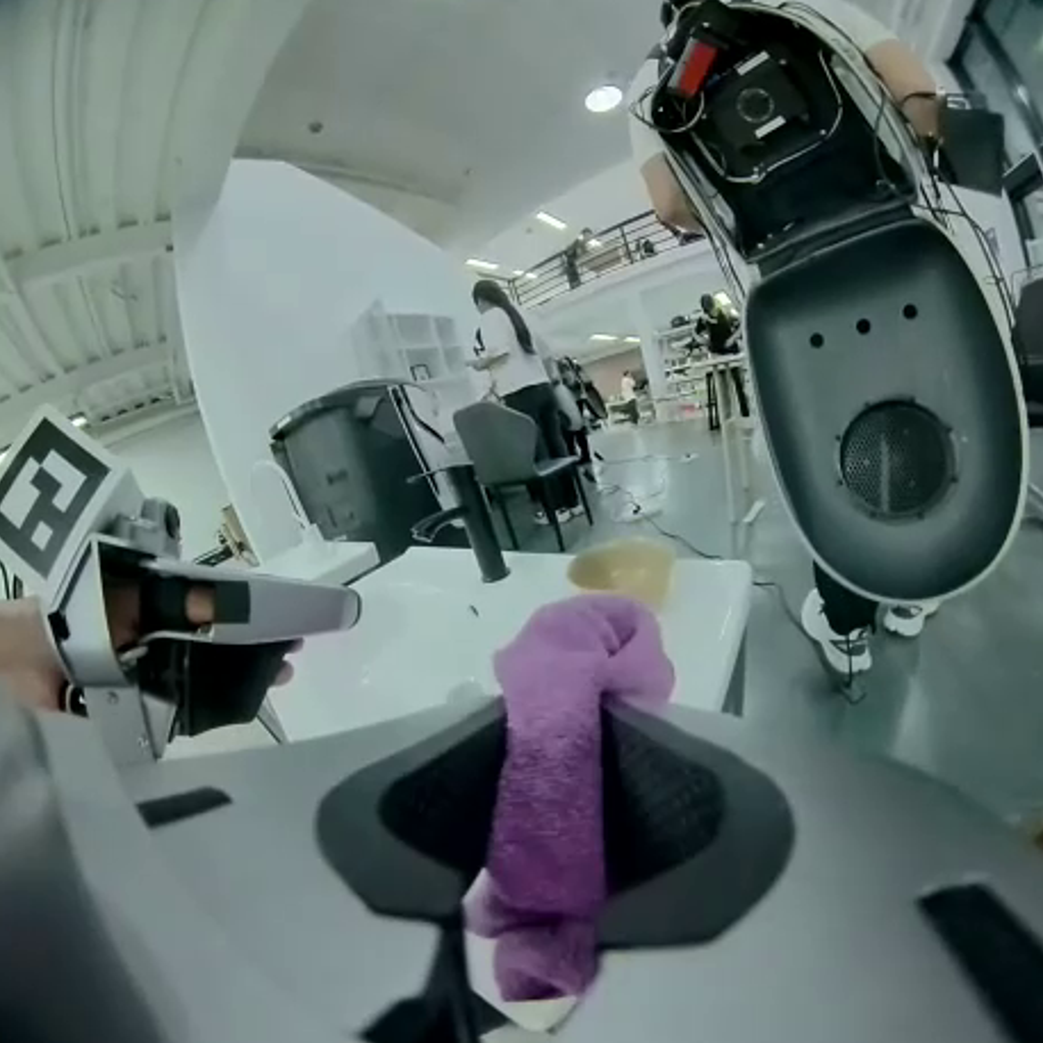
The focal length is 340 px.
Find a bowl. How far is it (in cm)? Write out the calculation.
Position in the image: (625, 565)
Edges: (576, 555), (673, 581)
Size in pixels = sqrt((673 - 576)**2 + (581 - 555)**2) = 100 px
Actual size ~ 11.0 cm
Depth = focal length * actual size / size in pixels = 340 * 11.0 / 100 = 37.4 cm
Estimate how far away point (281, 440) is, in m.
1.24
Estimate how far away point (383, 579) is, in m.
0.61
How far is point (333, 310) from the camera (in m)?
2.04
